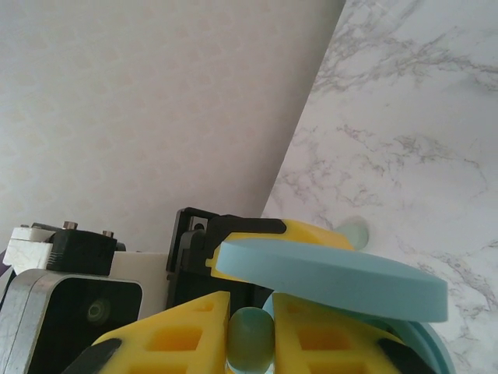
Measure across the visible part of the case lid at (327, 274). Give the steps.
Physical size ≈ 5.2 cm
Endpoints: (220, 251), (447, 301)
Apparent size = sqrt((447 - 220)^2 + (301 - 251)^2) = 232 px
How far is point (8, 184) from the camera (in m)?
0.564
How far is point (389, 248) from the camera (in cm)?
42.5
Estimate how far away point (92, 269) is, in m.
0.119
